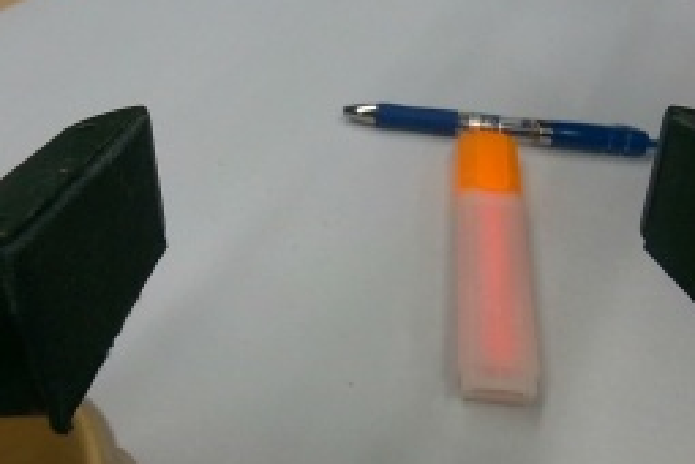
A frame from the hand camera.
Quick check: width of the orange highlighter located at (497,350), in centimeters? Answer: 2.8 centimeters
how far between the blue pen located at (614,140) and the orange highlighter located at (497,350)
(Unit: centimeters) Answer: 12.2 centimeters
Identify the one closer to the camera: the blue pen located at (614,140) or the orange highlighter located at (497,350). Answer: the orange highlighter
